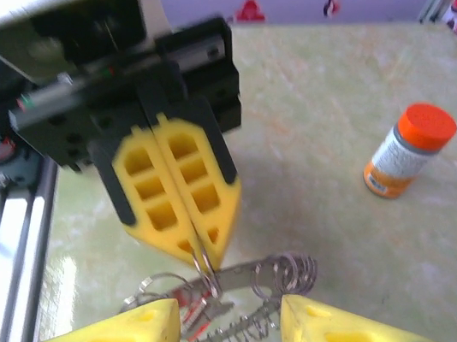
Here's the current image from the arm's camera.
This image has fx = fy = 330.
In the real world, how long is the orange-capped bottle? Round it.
11 centimetres
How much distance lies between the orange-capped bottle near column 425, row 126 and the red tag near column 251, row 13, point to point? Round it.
48 centimetres
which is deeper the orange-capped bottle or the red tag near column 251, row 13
the red tag
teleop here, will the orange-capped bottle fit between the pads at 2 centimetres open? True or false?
false
